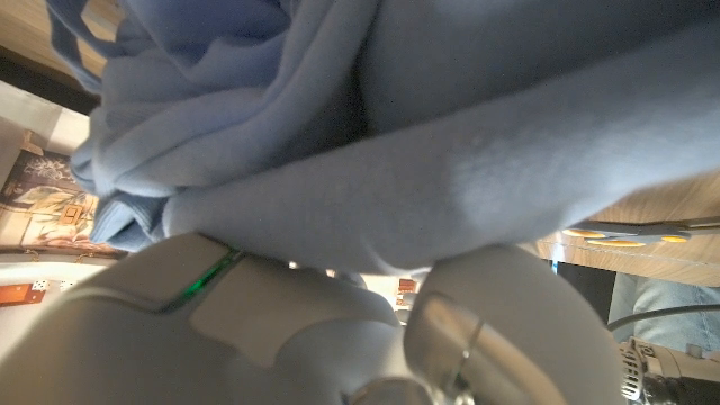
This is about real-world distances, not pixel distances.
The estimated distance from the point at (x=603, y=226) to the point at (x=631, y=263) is 23.2 cm.
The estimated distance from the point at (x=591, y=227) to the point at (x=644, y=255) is 16.4 cm.
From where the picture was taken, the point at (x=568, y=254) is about 49.1 cm away.
